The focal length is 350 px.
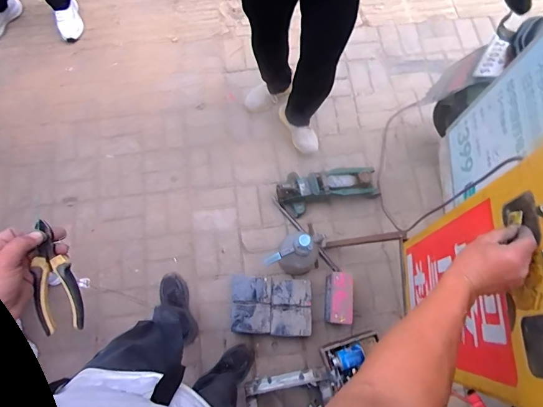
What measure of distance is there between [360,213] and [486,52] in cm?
70.5

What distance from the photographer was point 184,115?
5.421ft

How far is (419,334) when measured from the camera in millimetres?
417

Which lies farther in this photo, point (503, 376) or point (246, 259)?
point (246, 259)

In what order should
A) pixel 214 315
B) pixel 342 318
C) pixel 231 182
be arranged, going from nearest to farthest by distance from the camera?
pixel 342 318, pixel 214 315, pixel 231 182

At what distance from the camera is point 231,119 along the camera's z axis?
1.72 m

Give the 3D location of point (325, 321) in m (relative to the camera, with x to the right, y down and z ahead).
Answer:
(0.205, 0.450, 1.338)

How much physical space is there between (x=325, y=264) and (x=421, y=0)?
1.44 metres

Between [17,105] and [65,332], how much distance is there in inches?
42.30

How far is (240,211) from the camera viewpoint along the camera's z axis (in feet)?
4.83

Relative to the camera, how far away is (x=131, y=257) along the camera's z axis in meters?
1.41

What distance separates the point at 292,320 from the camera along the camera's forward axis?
1.24m

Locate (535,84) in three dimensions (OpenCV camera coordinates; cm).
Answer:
(57.0, -25.8, 75.8)

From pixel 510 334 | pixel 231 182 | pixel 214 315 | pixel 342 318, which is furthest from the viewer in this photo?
pixel 231 182

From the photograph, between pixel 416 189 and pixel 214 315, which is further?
pixel 416 189

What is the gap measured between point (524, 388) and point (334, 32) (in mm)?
1001

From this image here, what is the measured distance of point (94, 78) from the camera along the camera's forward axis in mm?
1661

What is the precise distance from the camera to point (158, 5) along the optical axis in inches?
71.61

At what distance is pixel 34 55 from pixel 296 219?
4.839 ft

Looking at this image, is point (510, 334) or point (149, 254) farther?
point (149, 254)

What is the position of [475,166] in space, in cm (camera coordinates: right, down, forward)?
(57.7, -10.5, 99.3)

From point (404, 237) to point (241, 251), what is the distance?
633 millimetres

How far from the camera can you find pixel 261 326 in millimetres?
1260
